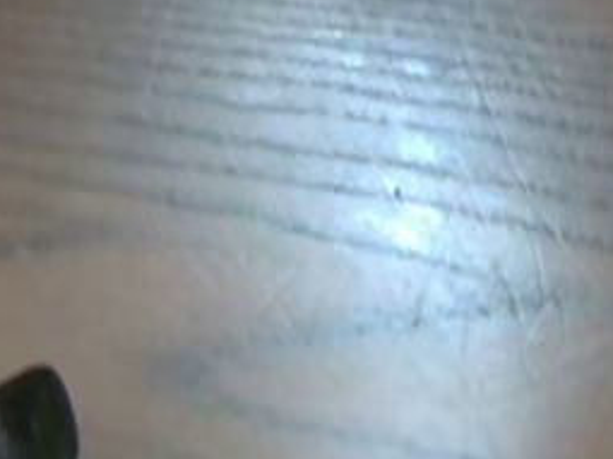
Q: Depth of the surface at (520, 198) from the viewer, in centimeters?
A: 15.9
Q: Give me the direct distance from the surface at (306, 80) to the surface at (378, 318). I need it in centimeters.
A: 6.3
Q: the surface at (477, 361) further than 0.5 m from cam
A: No
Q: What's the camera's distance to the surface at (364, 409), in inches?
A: 8.2
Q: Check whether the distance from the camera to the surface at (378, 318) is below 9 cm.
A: No
